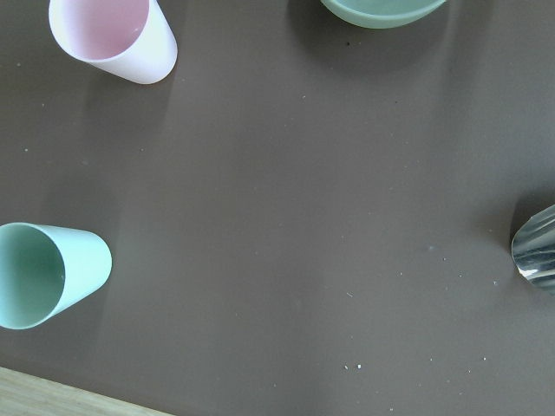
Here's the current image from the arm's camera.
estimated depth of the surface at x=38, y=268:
347 millimeters
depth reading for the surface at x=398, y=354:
335 millimeters
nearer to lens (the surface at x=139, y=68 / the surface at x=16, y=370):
the surface at x=139, y=68
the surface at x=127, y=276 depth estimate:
361 millimeters
